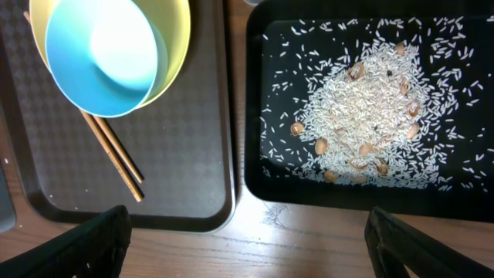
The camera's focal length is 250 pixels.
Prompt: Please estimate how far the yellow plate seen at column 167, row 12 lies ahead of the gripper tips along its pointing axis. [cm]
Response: 21.9 centimetres

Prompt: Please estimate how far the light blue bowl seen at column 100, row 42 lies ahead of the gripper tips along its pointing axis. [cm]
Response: 23.1 centimetres

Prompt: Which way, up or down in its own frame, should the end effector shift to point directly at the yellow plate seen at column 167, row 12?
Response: up

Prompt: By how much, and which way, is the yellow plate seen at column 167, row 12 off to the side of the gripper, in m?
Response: left by 0.083 metres

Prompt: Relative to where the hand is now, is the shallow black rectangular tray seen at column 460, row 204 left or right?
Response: right

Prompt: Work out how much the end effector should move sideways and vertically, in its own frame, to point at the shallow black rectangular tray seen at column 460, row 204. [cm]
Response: right by 21.0 centimetres, then down by 8.9 centimetres

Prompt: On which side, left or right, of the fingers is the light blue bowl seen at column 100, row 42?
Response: left

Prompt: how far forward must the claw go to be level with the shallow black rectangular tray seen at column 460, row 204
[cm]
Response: 12.4 centimetres

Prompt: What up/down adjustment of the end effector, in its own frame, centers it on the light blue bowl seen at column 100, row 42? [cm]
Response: up by 5.2 centimetres

